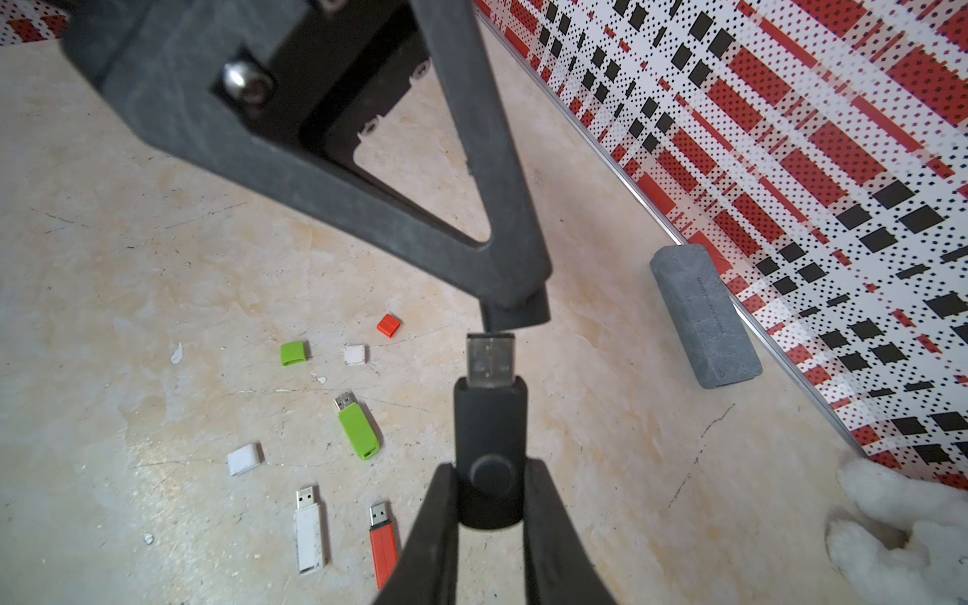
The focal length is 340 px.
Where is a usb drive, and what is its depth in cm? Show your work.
Position in the image: (351, 417)
Endpoints: (340, 395), (372, 456)
Span in the image = √((372 − 340)² + (456 − 395)²) = 69 px
Real span ≈ 5.6 cm
Distance from the camera = focal length × real span ÷ span in the image = 340 × 5.6 ÷ 69 = 27.6 cm
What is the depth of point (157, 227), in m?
0.330
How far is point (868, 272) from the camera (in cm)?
36.8
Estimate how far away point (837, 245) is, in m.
0.381
